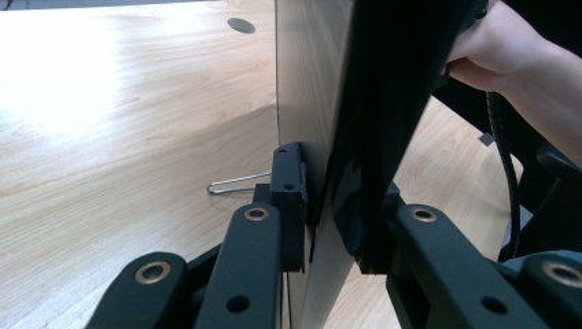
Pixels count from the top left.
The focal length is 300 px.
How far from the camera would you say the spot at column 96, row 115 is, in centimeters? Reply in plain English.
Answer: The spot at column 96, row 115 is at a depth of 29.4 centimeters.
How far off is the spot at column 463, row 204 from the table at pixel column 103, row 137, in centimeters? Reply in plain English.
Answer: In the real scene, the table at pixel column 103, row 137 and the spot at column 463, row 204 are separated by 43.7 centimeters, point to point.
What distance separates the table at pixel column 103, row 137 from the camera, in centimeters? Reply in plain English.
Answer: Seen from the camera, the table at pixel column 103, row 137 lies at a depth of 28.1 centimeters.
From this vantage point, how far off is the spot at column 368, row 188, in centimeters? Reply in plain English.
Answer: The camera is separated from the spot at column 368, row 188 by 6.8 centimeters.
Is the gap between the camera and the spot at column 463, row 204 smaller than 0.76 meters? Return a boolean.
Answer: True
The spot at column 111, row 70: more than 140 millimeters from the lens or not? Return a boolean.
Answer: True
